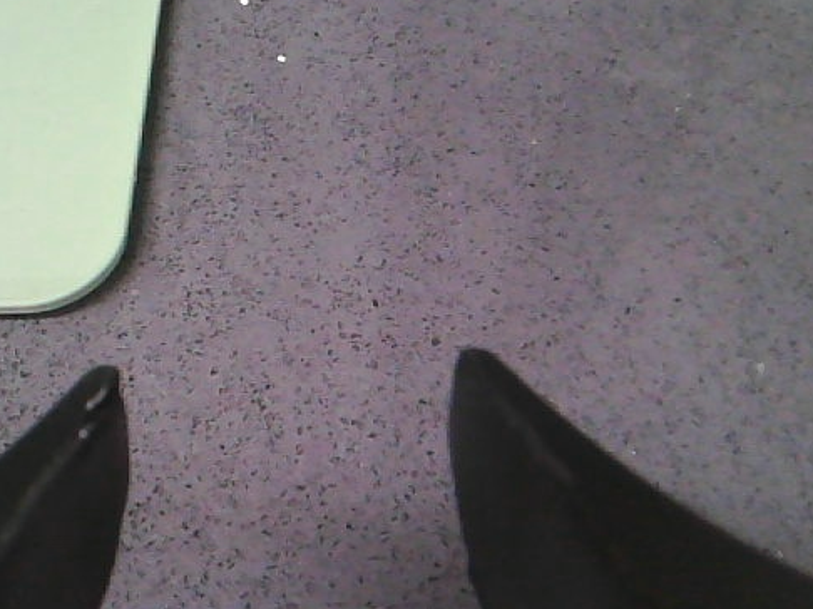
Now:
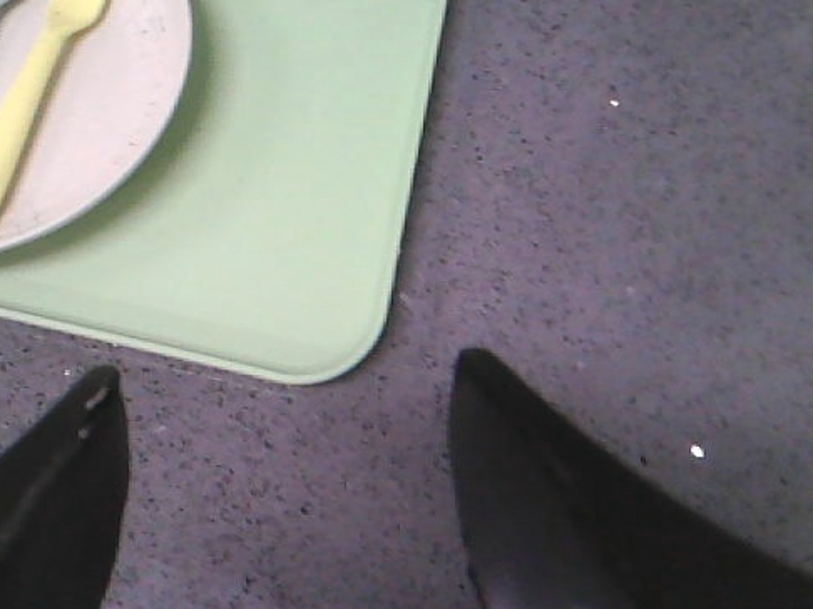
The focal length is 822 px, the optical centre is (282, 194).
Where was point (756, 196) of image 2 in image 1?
[445, 91]
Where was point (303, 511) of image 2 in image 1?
hidden
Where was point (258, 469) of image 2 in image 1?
[14, 399]
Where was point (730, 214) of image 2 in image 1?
[425, 108]
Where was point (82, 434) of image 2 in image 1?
on the gripper
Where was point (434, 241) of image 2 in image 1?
[173, 175]
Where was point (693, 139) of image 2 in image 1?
[388, 59]
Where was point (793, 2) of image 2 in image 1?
out of view
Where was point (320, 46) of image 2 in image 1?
[54, 42]
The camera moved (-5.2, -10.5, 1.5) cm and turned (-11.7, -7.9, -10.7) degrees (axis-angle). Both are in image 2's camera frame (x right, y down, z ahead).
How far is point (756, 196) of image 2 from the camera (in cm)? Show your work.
Same point in image 1: (445, 91)
Lens distortion: small
Corrected for the turn = (445, 91) rotated by (11.7, 7.9, 10.7) degrees = (612, -47)
Shift in y = -47 − 196 = -243 px
Pixels from centre = -47 − 194 = -241 px
Depth = (focal length × move down − pixels from centre × move ahead) ÷ shift = (822 × (-10.5) − (-241) × 1.5) ÷ (-243) = (-8631 − (-361.5)) ÷ (-243) = -8269.5 ÷ (-243) = 34.0 cm
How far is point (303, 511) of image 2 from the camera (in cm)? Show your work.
Same point in image 1: hidden, so can't triangulate
Depth by eye ≈ 29.6 cm
